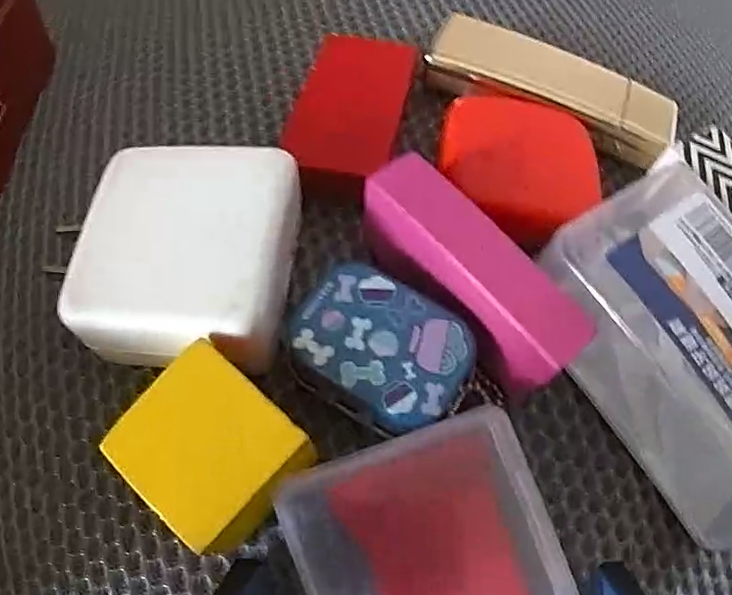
Given the spot at pixel <238, 281> and the spot at pixel <364, 123>, return the one farther from the camera. -> The spot at pixel <364, 123> sits farther back.
distance camera the spot at pixel <437, 273> -> 127 millimetres.
Is the spot at pixel <499, 5> in excess of 100 millimetres from the lens? Return a boolean. -> True
depth from camera for the spot at pixel <710, 522> -> 114 millimetres.
i need the depth for the spot at pixel <117, 530> -> Its depth is about 115 millimetres.
Give me the depth of the spot at pixel <259, 343>. -> Roughly 120 millimetres.
Between the spot at pixel <364, 123> and the spot at pixel <499, 5>, how far is it? -> They're about 106 millimetres apart.
